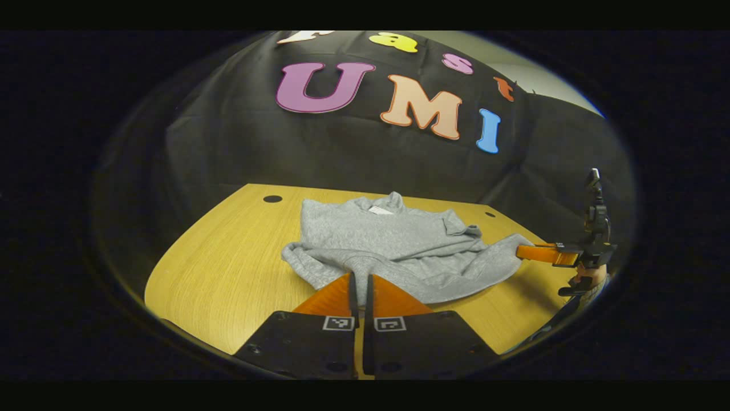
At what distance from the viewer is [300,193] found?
543mm

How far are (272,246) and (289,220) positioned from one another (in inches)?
4.51

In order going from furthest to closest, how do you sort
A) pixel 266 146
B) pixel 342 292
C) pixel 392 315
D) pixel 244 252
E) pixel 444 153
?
pixel 444 153 > pixel 266 146 > pixel 244 252 > pixel 342 292 > pixel 392 315

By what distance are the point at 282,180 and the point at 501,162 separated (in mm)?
916

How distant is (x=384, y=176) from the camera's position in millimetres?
636

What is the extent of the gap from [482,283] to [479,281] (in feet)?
0.035

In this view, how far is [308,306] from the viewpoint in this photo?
0.087 m

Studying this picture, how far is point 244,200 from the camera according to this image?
436 millimetres

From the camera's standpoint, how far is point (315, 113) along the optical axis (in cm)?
46.0

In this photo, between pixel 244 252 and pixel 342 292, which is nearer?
pixel 342 292

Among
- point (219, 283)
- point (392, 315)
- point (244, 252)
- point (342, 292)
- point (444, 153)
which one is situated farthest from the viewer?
point (444, 153)

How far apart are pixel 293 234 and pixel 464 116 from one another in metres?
0.751

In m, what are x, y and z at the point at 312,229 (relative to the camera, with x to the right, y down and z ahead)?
(-0.101, 0.045, 0.342)

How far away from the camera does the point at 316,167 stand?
1.850ft

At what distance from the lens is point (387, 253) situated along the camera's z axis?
12.13 inches

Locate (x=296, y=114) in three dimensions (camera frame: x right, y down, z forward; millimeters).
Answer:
(-202, -319, 449)

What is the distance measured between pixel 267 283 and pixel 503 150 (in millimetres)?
957

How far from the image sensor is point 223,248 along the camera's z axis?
0.244 meters

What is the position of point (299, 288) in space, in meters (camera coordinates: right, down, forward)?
(-0.088, 0.121, 0.212)

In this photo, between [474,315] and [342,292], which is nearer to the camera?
[342,292]

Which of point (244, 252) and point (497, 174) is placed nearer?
point (244, 252)

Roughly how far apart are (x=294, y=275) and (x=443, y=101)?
747mm

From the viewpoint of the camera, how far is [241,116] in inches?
15.60
